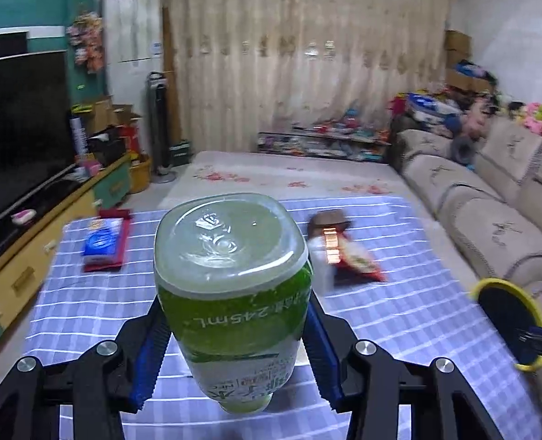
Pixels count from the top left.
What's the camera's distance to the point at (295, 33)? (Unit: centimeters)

Looks like 234.0 cm.

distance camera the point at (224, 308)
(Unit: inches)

Close to 3.2 in.

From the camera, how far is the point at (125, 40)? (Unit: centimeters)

Roughly 182.4 cm.

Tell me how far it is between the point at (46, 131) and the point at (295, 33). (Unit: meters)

About 2.337 m.

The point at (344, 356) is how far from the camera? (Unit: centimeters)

The depth is 7.6 cm.

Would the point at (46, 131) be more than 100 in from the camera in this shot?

No.

